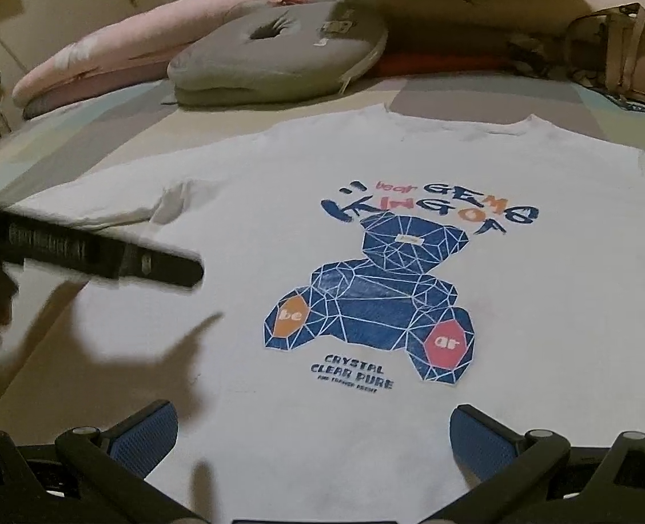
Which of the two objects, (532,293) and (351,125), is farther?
(351,125)

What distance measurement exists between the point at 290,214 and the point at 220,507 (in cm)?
20.9

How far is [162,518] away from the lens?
56 mm

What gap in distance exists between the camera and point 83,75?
978mm

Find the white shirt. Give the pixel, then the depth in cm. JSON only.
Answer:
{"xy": [530, 373], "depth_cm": 17.0}

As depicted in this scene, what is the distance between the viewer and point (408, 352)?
0.625ft

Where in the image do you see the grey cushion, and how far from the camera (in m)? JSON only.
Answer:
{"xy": [273, 64], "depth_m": 0.522}

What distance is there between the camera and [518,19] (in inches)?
23.17

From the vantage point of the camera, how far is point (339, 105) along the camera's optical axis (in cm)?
50.9

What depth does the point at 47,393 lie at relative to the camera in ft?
0.659

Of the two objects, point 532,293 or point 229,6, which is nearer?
point 532,293

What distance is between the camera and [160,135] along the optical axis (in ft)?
1.752

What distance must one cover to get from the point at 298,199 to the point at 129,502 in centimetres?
27.6

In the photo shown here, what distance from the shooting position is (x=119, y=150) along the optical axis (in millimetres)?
524

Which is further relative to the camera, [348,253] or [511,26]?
[511,26]

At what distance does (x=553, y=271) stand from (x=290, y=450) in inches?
6.76

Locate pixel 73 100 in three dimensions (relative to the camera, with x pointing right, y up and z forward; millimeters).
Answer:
(-721, 495, 1034)

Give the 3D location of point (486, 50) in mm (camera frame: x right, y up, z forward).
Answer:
(279, 369, 630)

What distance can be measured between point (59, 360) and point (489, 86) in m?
0.570
